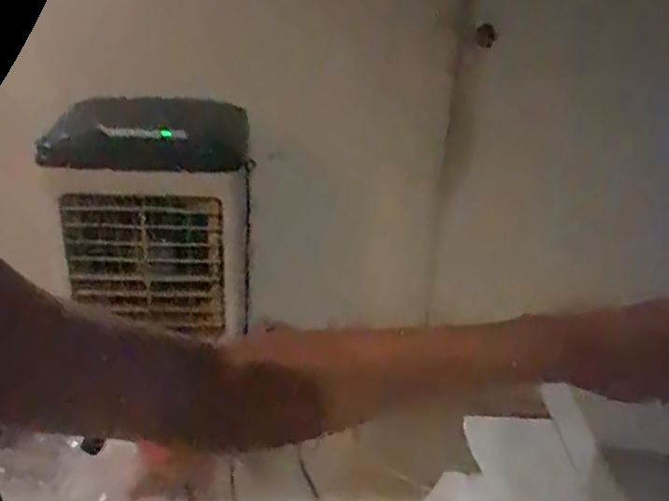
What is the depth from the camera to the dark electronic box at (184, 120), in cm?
124.3
